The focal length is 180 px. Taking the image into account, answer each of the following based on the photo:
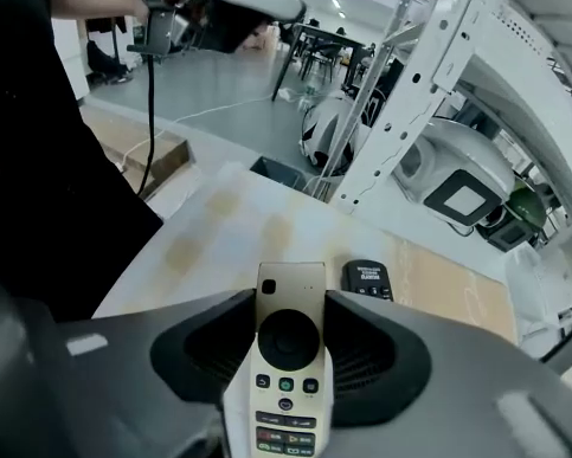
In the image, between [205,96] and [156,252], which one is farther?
[205,96]

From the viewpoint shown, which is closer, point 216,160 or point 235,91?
point 216,160

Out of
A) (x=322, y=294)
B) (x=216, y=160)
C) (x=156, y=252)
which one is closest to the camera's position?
(x=322, y=294)

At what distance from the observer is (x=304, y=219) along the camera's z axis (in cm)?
21.3

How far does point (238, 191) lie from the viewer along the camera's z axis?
0.21 metres

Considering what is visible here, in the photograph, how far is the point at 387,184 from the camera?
1.527 ft

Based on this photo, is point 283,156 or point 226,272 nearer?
point 226,272

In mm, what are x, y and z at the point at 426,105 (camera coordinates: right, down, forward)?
(146, -122, 128)

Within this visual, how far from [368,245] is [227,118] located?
1364mm

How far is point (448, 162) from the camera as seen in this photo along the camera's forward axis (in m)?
0.31

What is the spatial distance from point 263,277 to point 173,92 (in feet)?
6.89

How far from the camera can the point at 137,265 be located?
144 millimetres

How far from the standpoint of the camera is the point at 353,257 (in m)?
0.20

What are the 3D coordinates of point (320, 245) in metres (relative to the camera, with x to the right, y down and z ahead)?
(0.038, 0.019, 0.200)

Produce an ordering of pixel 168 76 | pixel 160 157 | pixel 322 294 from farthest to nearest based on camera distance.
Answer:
pixel 168 76 > pixel 160 157 > pixel 322 294

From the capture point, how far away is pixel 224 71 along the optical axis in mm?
1720

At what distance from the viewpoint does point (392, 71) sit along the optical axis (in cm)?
107.7

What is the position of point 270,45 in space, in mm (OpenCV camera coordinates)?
(-374, -3985, 2726)

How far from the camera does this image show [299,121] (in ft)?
4.20

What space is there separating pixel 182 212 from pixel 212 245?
0.174 ft

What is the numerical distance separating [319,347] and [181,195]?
1.24m

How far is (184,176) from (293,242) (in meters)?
1.26
